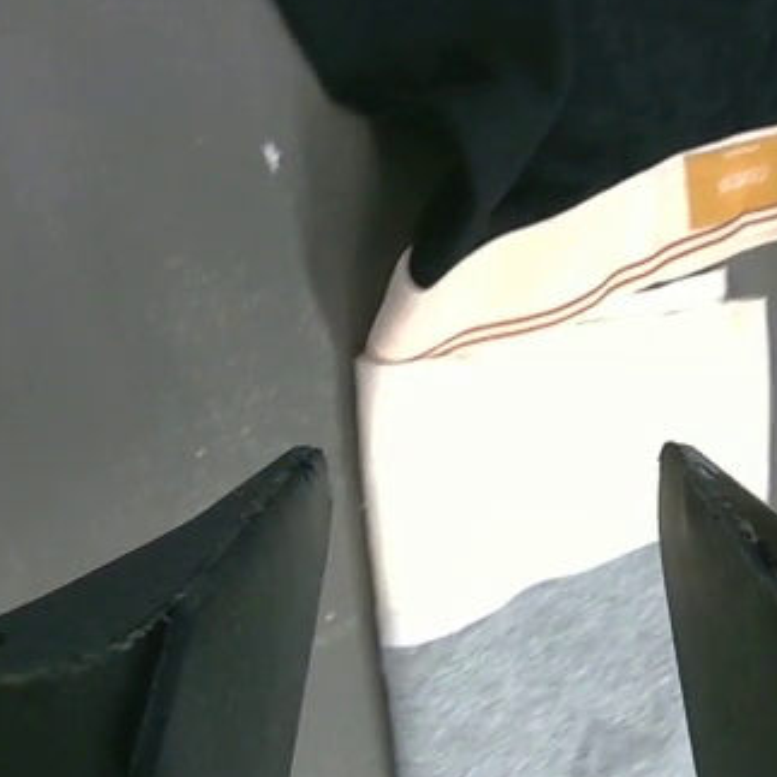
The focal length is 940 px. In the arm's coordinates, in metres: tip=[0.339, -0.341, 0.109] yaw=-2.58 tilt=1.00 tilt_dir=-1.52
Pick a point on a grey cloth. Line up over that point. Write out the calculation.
Grey cloth: at (537, 720)
Where the gripper would land: (261, 415)
Offset right in the picture ≈ 0.089 m
Offset up in the picture ≈ -0.099 m
Picture right, in the arm's axes = (cos(yaw), sin(yaw)) = (cos(-2.58), sin(-2.58)) = (-0.846, -0.533)
Picture up, in the arm's axes = (-sin(yaw), cos(yaw)) = (0.533, -0.846)
Move = offset right * picture right + offset up * picture up = 0.089 * (-0.846, -0.533) + (-0.099) * (0.533, -0.846) = (-0.128, 0.036) m
New position = tip + move = (0.339, -0.341) + (-0.128, 0.036) = (0.211, -0.305) m
Distance to move = sqrt((-0.128)^2 + 0.036^2) = 0.133 m
Already lined up (within 0.02 m)? 0.133 >= 0.02, so no
